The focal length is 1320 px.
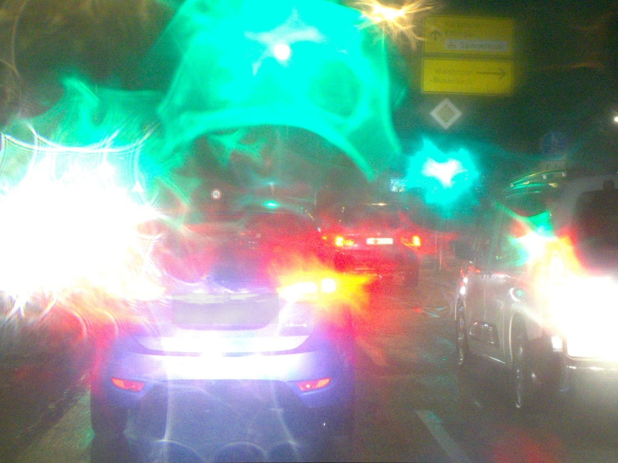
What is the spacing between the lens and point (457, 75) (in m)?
32.5

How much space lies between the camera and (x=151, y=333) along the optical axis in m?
7.91

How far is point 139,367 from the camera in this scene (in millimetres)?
7913

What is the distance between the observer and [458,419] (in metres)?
8.33

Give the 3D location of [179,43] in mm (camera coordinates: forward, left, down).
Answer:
(71309, 6965, -10049)

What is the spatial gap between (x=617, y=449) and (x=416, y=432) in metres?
1.33

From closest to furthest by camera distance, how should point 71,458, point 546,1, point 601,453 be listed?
point 71,458, point 601,453, point 546,1

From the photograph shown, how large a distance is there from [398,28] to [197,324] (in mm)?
25339

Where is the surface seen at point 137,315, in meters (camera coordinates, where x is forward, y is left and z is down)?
(7.96, 1.03, 0.50)

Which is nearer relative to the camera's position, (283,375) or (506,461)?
(283,375)

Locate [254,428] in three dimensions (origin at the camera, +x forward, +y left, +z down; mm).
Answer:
(7904, 327, 1166)

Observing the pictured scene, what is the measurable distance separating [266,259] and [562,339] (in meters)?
2.22

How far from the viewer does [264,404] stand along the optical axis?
25.8ft

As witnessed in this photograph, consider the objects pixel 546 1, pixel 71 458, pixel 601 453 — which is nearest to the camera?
pixel 71 458

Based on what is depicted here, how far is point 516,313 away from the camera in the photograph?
10.2m

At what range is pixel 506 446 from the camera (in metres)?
8.63

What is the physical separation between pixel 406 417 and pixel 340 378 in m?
1.97

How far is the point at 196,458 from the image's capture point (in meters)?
7.91

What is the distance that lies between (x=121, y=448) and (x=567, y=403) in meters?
2.99

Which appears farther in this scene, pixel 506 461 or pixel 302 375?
pixel 506 461

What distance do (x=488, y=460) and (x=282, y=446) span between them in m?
1.46

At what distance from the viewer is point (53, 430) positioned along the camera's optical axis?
7894 millimetres

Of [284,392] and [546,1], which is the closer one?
[284,392]
